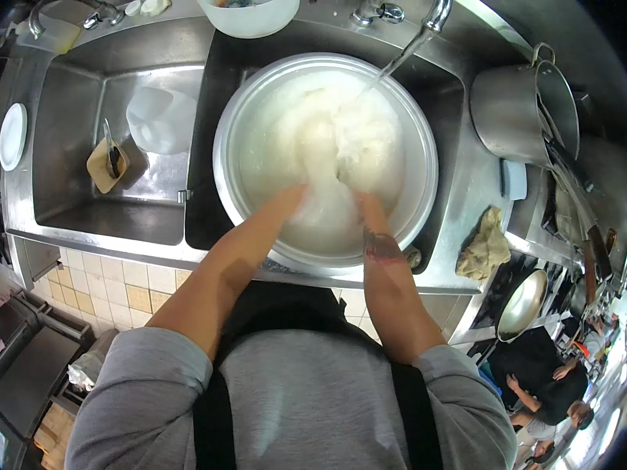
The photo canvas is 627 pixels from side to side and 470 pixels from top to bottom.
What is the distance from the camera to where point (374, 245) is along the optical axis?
0.39m

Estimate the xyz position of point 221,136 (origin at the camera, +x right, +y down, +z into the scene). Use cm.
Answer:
(-15.8, -17.4, 37.5)

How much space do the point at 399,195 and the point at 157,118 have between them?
591mm

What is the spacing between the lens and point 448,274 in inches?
20.84

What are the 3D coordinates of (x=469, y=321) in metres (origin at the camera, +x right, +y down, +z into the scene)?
(0.528, 0.282, 0.650)

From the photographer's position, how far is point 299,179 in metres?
0.53

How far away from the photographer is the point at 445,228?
480 millimetres

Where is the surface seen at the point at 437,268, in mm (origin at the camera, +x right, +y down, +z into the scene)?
(301, 78, 523)

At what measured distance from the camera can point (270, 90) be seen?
42.9 cm

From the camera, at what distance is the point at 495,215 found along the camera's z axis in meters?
0.47

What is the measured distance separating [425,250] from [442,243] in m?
0.04

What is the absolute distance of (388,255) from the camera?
0.37 metres

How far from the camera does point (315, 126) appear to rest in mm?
498

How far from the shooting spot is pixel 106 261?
1179 millimetres
